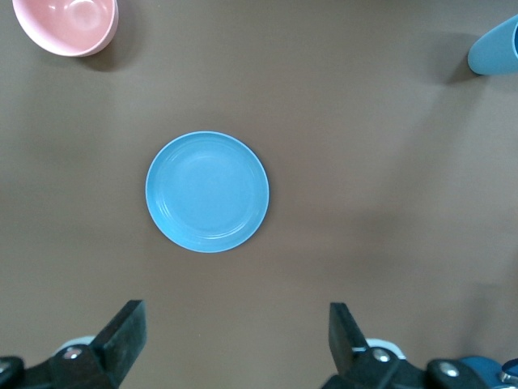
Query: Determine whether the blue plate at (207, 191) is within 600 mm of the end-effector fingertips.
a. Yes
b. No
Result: a
